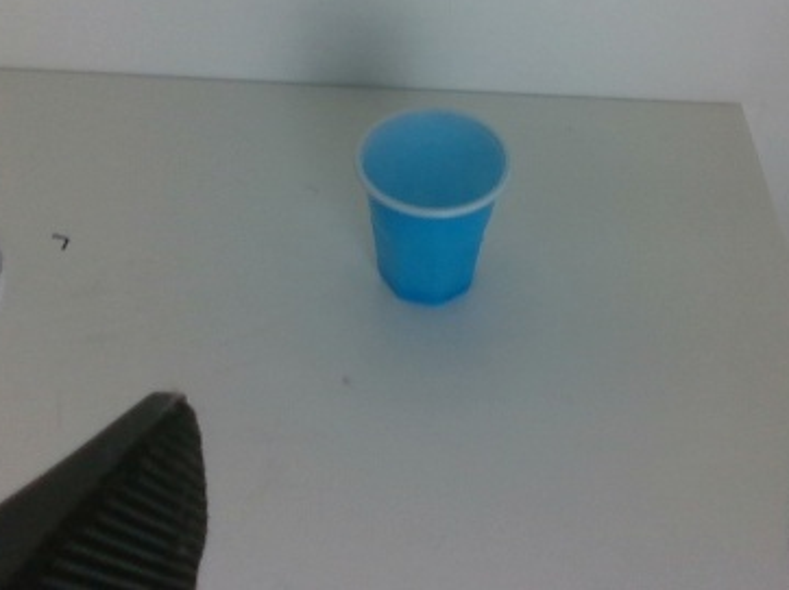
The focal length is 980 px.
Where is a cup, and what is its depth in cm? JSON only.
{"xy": [434, 162], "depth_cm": 48.2}
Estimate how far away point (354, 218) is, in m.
0.533
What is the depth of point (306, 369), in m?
0.462
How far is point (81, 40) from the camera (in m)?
0.590
